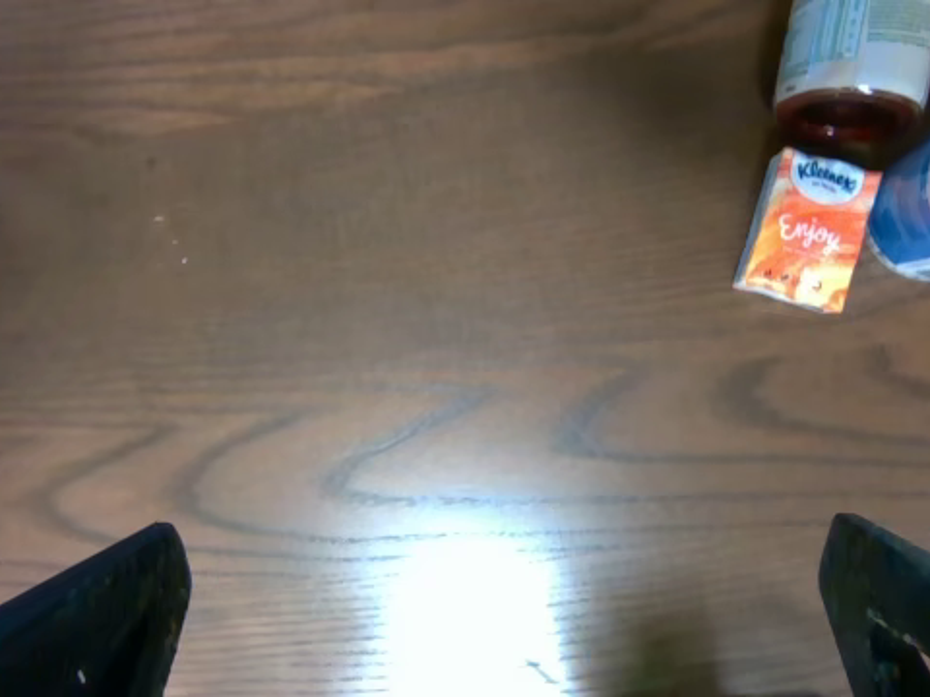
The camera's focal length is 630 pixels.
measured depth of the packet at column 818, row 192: 31.0cm
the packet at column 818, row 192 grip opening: 5.4cm
